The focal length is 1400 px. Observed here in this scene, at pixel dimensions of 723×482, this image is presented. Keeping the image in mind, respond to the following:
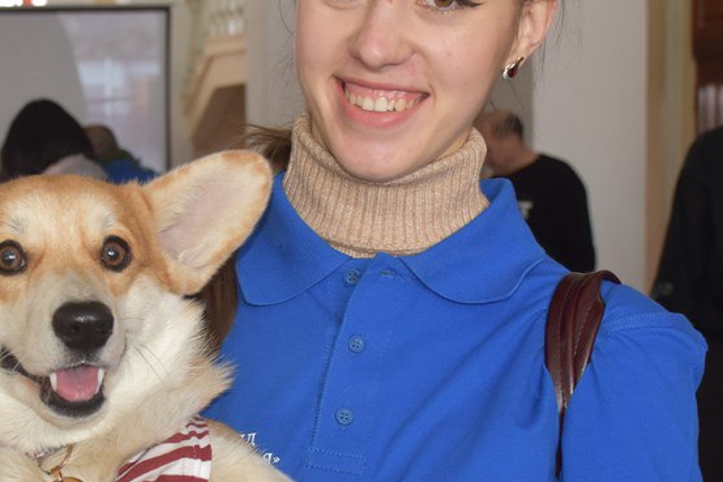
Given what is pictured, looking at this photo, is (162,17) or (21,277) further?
(162,17)

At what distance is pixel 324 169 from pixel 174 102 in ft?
48.0

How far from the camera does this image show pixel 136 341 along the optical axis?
5.51 feet

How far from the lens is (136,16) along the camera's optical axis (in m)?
10.00

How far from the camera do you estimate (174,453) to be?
152 centimetres

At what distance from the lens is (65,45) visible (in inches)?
388

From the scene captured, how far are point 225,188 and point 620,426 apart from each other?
0.58m

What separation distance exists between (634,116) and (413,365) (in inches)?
151

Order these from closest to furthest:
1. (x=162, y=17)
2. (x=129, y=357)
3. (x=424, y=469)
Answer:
(x=424, y=469) → (x=129, y=357) → (x=162, y=17)

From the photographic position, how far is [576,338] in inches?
53.1

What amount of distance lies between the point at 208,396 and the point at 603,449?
0.49m

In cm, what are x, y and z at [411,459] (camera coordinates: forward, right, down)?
(142, 5, 22)

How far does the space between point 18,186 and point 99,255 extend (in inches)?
5.8

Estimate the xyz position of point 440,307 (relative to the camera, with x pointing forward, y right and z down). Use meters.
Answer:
(1.45, 0.08, 0.07)

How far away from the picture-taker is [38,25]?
9.82m

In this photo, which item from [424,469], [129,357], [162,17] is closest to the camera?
[424,469]

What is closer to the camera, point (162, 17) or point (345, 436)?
point (345, 436)

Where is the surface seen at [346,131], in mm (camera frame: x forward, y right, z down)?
(1498, -17, -116)

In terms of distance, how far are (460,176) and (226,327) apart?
12.9 inches

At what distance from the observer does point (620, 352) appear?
1.33 m

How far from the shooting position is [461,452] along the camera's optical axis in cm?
136

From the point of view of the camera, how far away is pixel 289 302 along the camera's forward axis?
153 cm
